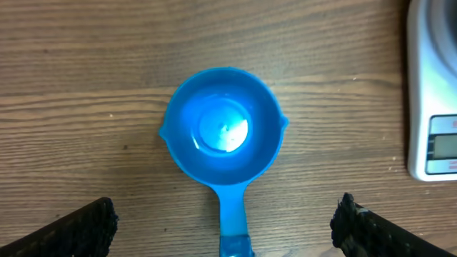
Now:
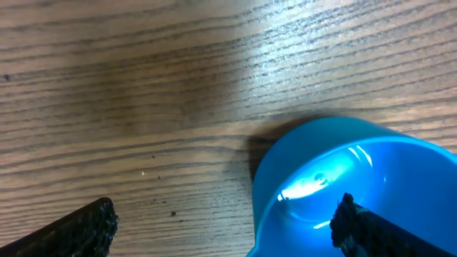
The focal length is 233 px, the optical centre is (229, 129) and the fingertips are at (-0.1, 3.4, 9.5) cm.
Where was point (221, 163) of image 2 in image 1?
[161, 112]
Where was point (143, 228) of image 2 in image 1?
[103, 157]
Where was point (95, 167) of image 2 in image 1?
[81, 109]
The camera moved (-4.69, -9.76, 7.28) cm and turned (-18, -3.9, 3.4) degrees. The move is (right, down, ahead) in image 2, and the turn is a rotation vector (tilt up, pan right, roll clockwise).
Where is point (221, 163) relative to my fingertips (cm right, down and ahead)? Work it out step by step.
In image 1: (161, 112)
Lens distortion: small
With the camera's turn undone = (161, 112) rotated by (18, 3.9, -3.4) degrees = (171, 39)
Parallax in y = 39 - 163 = -124 px
Pixels from centre = 39 - 129 = -90 px
Depth = (focal length · move down - pixels from centre · move ahead) / parallax = (233 · (-9.76) - (-90) · 7.28) / (-124) = (-2274.08 - (-655.2)) / (-124) = -1618.88 / (-124) = 13.1 cm
Right of the camera = (x - centre x) · depth / focal length = (221 - 229) · 13.1 / 233 = -0.4 cm
Down from the camera = (y - centre y) · depth / focal length = (163 - 129) · 13.1 / 233 = 1.9 cm
From the fingertips = (right, down, depth) - fingertips = (-0.4, 1.9, 13.1) - (-0.1, 3.4, 9.5) = (-0.3, -1.5, 3.6) cm
Between the fingers? no
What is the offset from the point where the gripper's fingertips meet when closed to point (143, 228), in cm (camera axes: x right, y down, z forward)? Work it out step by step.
In image 1: (103, 157)
Lens distortion: small
With the camera's turn undone = (103, 157) rotated by (18, 3.9, -3.4) degrees = (122, 90)
Parallax in y = 90 - 228 = -138 px
Pixels from centre = 90 - 129 = -39 px
Depth = (focal length · move down - pixels from centre · move ahead) / parallax = (233 · (-9.76) - (-39) · 7.28) / (-138) = (-2274.08 - (-283.92)) / (-138) = -1990.16 / (-138) = 14.4 cm
Right of the camera = (x - centre x) · depth / focal length = (143 - 229) · 14.4 / 233 = -5.3 cm
Down from the camera = (y - centre y) · depth / focal length = (228 - 129) · 14.4 / 233 = 6.1 cm
From the fingertips = (right, down, depth) - fingertips = (-5.3, 6.1, 14.4) - (-0.1, 3.4, 9.5) = (-5.2, 2.7, 4.9) cm
Between the fingers? no
